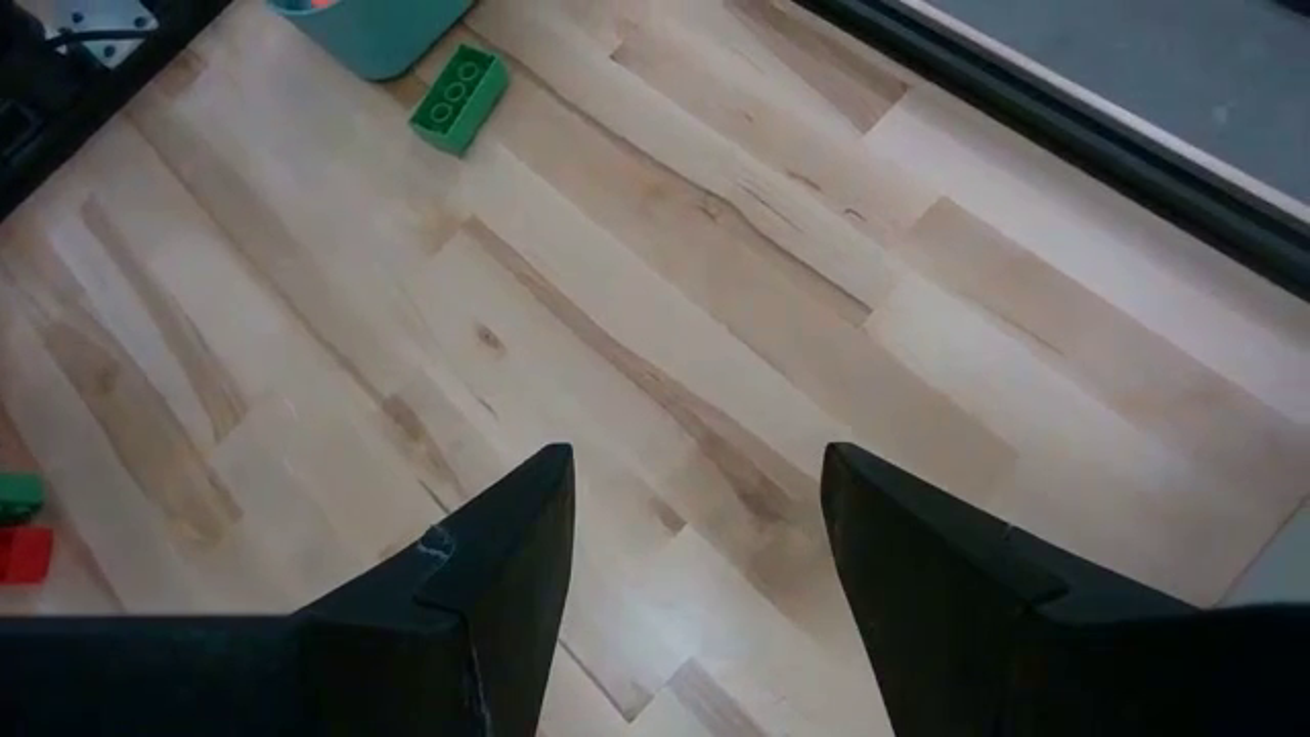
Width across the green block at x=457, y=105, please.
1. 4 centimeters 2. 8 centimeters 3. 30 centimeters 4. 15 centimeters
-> 1. 4 centimeters
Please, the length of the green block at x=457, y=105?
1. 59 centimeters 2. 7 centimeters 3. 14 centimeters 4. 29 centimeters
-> 2. 7 centimeters
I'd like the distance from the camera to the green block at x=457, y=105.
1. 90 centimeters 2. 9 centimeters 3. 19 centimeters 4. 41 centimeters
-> 4. 41 centimeters
